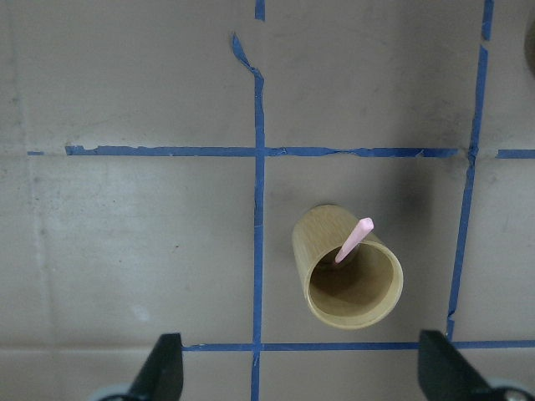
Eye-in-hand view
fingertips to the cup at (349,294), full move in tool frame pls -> Right 6.6 centimetres / down 5.4 centimetres / forward 21.5 centimetres
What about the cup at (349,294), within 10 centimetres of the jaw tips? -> No
